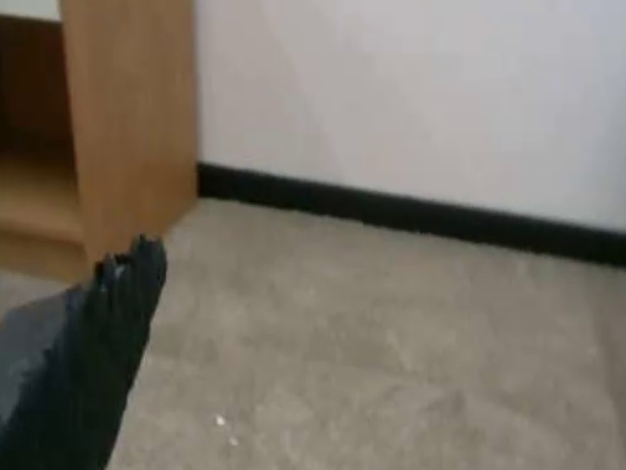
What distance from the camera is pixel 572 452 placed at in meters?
0.620

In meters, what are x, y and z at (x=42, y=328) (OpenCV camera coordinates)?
(-0.039, 0.010, 0.091)

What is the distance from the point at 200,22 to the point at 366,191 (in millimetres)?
358

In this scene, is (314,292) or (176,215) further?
(176,215)

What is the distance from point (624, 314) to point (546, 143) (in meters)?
0.238

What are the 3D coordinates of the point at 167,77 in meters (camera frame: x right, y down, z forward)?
(-0.229, -0.188, 0.994)

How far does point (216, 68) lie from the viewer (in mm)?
1079

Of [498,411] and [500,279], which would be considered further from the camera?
[500,279]

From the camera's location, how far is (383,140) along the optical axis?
1025mm

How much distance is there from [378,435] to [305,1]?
58.0cm

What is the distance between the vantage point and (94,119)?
834 millimetres

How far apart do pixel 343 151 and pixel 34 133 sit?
1.953 feet

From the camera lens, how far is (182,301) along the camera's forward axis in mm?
852

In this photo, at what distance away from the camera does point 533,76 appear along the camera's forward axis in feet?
3.036

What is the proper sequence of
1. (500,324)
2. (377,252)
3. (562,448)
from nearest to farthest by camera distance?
(562,448) → (500,324) → (377,252)

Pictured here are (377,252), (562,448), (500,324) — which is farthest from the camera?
(377,252)

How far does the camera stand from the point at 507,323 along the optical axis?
81.9 centimetres

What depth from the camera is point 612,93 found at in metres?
0.897

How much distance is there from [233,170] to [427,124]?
14.04 inches

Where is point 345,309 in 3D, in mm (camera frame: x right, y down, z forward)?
(47, 79, 841)

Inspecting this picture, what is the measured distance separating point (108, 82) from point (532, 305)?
2.111 feet

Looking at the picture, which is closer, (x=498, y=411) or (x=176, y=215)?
(x=498, y=411)

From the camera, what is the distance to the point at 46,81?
1.160m
